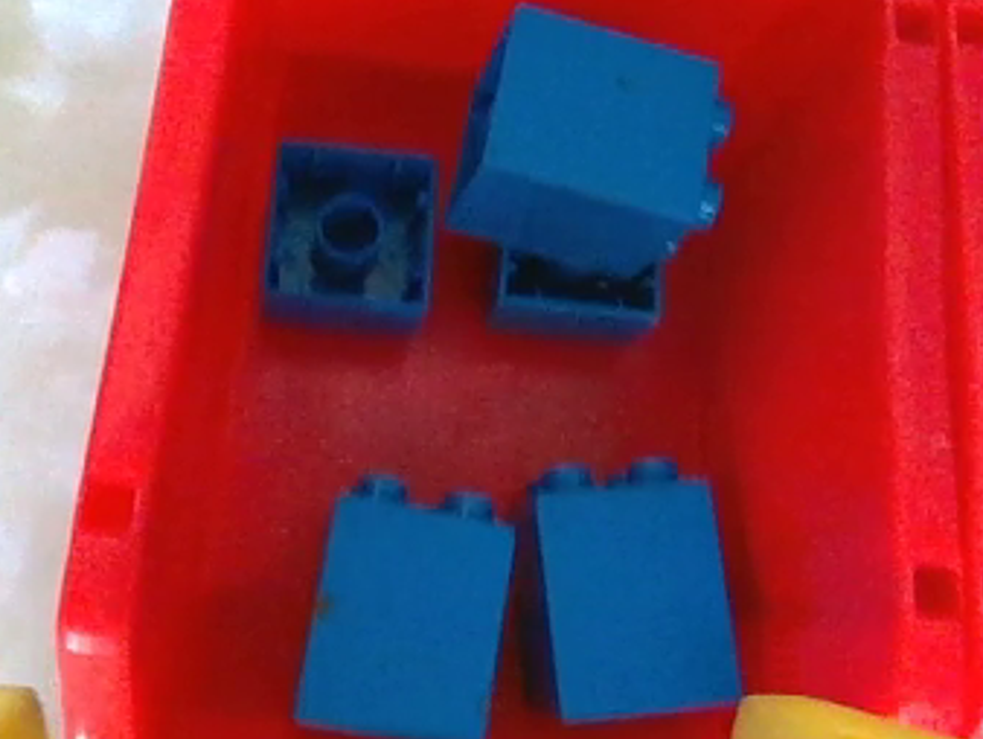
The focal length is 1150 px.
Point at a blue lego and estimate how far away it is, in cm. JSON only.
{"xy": [414, 577], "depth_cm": 19.4}
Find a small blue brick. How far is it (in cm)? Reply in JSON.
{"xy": [545, 295], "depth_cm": 22.7}
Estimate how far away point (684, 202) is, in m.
0.194
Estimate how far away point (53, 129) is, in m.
0.248
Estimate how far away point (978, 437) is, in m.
0.161
